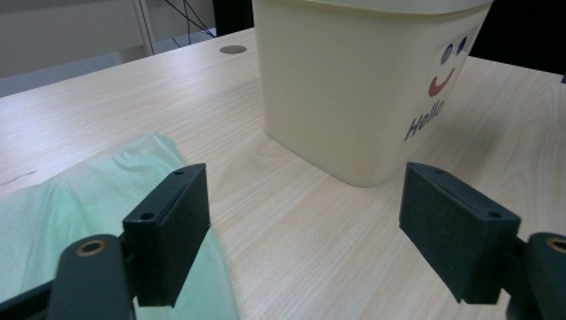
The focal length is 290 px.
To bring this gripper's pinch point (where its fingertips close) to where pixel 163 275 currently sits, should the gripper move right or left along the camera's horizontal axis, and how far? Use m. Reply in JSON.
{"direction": "left", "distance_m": 0.038}

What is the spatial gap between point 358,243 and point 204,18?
5.988 feet

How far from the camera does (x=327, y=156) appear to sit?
0.259 meters

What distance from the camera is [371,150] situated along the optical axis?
0.760ft

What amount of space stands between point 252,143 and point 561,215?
26.4cm

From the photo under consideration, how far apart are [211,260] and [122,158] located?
5.22 inches

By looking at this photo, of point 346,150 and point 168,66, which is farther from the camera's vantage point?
point 168,66

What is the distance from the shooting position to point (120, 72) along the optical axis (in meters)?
0.443

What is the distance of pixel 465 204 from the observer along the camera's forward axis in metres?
0.073

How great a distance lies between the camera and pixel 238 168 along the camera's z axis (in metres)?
0.266

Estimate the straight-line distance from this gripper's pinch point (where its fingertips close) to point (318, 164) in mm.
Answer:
156

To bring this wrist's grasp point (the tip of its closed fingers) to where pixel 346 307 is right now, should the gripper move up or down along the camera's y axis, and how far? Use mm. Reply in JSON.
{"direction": "down", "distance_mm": 79}

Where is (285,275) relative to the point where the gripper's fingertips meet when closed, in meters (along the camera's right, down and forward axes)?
(-0.008, 0.066, 0.071)

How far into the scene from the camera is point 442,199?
7.9 cm

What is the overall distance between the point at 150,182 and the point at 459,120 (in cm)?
33.5

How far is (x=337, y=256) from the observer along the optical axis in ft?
0.642

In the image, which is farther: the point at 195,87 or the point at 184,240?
the point at 195,87

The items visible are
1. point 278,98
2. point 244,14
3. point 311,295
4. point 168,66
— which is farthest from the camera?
point 244,14

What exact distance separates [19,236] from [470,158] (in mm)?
381

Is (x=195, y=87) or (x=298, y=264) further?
(x=195, y=87)

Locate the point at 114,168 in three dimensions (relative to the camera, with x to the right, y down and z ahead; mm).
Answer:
(-142, 7, 243)

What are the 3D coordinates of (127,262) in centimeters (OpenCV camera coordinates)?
(-3.6, 2.3, 6.6)

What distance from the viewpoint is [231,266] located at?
19.0 cm

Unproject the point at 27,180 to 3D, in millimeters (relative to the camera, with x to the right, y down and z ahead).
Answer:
(-225, 18, 253)

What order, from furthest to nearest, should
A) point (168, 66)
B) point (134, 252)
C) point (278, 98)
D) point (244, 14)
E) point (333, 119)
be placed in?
point (244, 14) → point (168, 66) → point (278, 98) → point (333, 119) → point (134, 252)

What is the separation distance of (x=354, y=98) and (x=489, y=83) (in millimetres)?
321

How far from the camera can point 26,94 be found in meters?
0.386
